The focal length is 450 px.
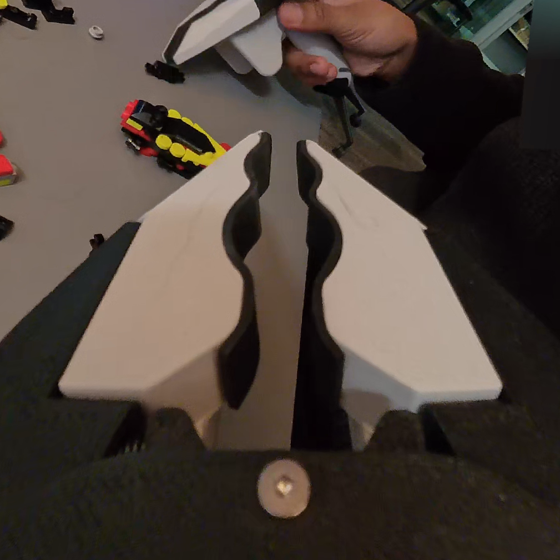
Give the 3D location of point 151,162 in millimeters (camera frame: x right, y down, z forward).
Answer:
(-69, -65, 235)

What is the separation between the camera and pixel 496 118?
375 mm

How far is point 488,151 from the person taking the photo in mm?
298

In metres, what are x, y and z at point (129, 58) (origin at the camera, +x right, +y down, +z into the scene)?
(-0.095, -0.140, 0.259)

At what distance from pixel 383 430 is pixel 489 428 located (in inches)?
0.57

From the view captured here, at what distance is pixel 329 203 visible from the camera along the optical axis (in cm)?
10.1

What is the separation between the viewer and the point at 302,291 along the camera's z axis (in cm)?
26.8

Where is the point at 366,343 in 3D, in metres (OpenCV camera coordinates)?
(0.014, 0.009, 0.074)

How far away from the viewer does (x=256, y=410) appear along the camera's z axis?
8.40 inches

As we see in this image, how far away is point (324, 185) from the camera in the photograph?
105 millimetres

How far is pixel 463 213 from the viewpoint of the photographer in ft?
0.95

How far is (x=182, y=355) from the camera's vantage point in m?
0.07

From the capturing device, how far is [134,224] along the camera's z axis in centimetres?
9.5
